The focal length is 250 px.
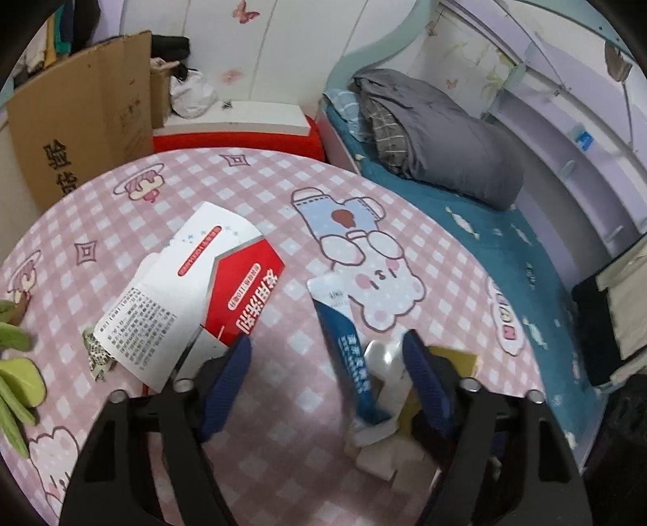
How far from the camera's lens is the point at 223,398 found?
0.07m

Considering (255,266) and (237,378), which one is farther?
(255,266)

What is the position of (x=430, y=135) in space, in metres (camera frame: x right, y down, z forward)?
(0.368, -0.472, 0.724)

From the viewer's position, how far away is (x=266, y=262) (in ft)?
0.47

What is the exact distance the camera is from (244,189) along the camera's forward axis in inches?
7.49

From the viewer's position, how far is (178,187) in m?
0.17

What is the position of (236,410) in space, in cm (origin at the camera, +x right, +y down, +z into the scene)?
(-4.5, 7.0, 10.5)

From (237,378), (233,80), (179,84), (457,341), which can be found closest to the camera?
(237,378)

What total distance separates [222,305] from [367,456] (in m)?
0.10

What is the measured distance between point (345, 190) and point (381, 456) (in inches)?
8.31

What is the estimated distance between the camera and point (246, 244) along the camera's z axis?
0.13 metres

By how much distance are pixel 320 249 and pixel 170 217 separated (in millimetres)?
115

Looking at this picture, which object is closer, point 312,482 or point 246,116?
point 312,482

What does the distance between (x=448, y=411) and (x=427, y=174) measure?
909mm

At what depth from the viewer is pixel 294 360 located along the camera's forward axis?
13.0 centimetres

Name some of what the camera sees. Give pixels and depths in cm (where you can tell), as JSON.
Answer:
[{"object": "teal cover", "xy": [465, 227], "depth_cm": 82.5}, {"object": "cardboard box", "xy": [81, 121]}, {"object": "pink checked tablecloth", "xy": [263, 194], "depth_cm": 19.3}, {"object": "small patterned scrap", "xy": [95, 354]}, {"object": "grey duvet", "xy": [441, 134], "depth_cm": 73.4}]

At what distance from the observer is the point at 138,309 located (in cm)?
9.2

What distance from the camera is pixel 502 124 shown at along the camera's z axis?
3.799ft
